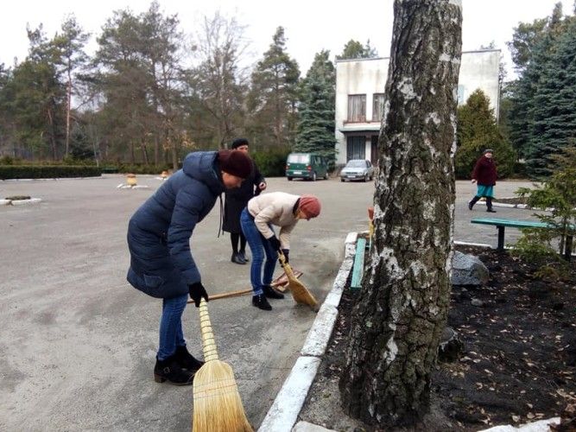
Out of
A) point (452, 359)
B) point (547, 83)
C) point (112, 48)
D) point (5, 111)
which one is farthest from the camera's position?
point (5, 111)

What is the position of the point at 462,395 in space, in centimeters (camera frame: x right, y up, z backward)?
(105, -108, -274)

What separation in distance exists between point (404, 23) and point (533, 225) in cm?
419

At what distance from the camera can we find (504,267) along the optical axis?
5652 mm

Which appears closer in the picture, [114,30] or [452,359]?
[452,359]

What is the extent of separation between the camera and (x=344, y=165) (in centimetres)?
3548

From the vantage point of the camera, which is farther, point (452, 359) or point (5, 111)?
point (5, 111)

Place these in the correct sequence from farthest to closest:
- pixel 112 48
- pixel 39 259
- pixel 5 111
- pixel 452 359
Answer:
1. pixel 5 111
2. pixel 112 48
3. pixel 39 259
4. pixel 452 359

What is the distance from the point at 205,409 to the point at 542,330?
2869mm

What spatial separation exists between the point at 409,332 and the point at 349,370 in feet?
1.49

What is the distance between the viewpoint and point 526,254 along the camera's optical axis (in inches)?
206

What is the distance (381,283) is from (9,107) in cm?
5283

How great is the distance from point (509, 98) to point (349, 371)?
36067mm

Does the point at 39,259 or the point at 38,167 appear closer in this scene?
the point at 39,259

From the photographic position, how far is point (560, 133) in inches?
1062

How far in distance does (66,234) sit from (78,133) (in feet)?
141

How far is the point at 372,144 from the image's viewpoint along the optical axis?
3511cm

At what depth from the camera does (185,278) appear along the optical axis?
279 centimetres

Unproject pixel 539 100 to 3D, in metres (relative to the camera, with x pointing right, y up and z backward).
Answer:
(15.45, 7.09, -28.01)

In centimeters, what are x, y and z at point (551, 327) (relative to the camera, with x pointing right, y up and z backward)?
(220, -93, -380)

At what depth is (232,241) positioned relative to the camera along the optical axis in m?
6.67

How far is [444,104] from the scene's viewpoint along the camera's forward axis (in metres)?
2.38

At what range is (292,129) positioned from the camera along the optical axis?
141 ft
